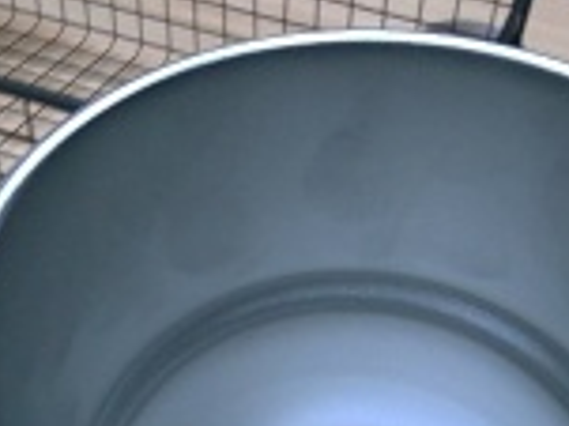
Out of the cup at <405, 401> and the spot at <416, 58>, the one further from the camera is the cup at <405, 401>.
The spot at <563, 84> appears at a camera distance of 0.094 m.
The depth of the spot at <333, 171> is 0.104 m.
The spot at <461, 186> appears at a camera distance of 0.103 m.
